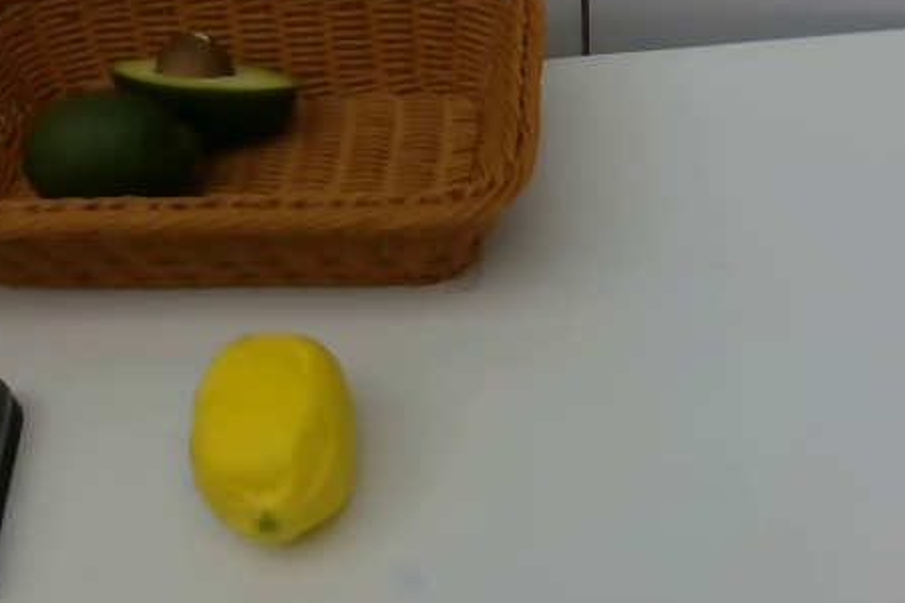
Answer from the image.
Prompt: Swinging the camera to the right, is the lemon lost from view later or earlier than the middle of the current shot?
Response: earlier

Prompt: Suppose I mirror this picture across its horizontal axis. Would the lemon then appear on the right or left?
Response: left

